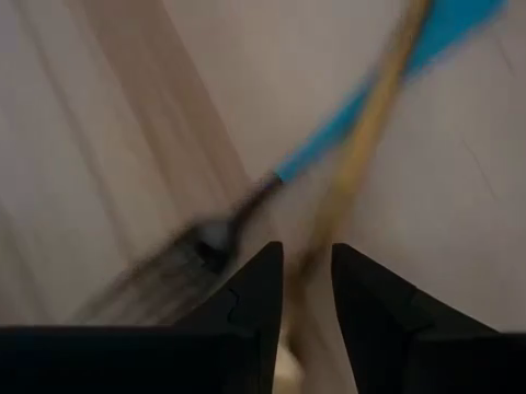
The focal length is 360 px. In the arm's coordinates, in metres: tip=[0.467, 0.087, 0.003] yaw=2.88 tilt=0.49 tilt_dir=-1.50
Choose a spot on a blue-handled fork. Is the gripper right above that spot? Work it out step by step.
Blue-handled fork: pixel (347, 125)
Spot straight below the gripper: (316, 260)
Error right in the picture ≈ 0.012 m
Error up in the picture ≈ 0.046 m
Picture right, in the arm's axes = (cos(yaw), sin(yaw)) = (cos(2.88), sin(2.88)) = (-0.966, 0.259)
Picture up, in the arm's axes = (-sin(yaw), cos(yaw)) = (-0.259, -0.966)
Move = error right · picture right + error up · picture up = 0.012 · (-0.966, 0.259) + 0.046 · (-0.259, -0.966) = (-0.024, -0.041) m
Target = tip + move = (0.467, 0.087) + (-0.024, -0.041) = (0.443, 0.046) m
Distance to move = √((-0.024)² + (-0.041)²) = 0.048 m
Lined up (within 0.02 m)? 0.048 ≥ 0.02, so no
